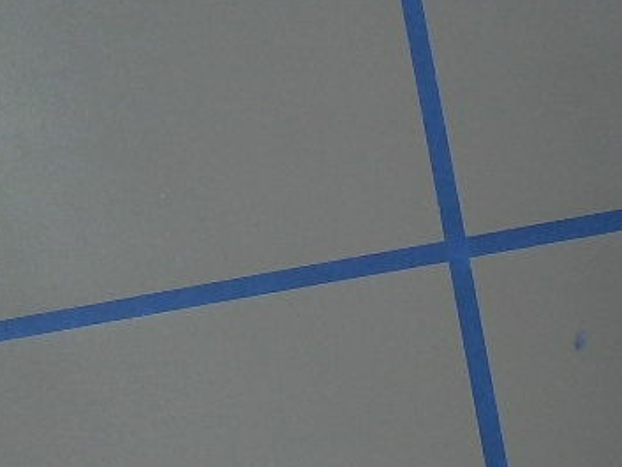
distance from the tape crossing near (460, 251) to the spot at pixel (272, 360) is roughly 4.1 inches
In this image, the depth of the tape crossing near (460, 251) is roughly 15.2 inches.
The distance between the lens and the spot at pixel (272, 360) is 15.5 inches.
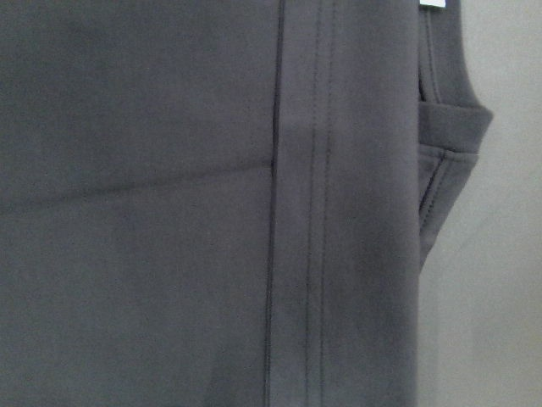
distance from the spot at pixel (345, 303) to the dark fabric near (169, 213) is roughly 3.0 inches
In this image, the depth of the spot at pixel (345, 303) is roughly 6.0 inches.
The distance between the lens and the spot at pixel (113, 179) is 5.7 inches.
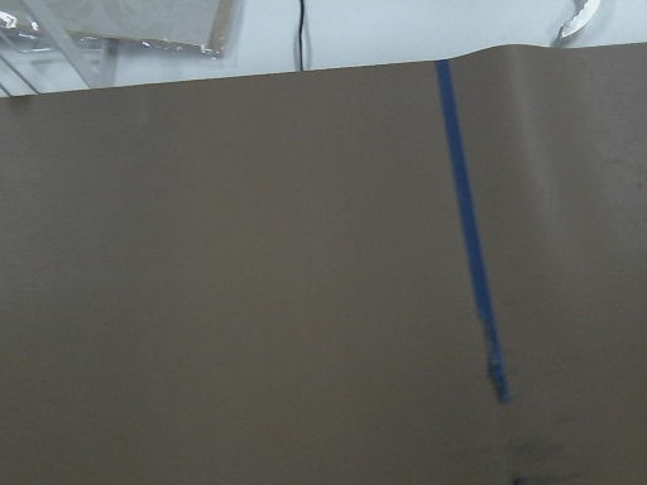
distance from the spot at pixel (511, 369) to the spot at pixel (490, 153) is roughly 6.0 inches
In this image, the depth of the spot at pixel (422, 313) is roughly 15.5 inches.
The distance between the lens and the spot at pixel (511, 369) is 14.9 inches.
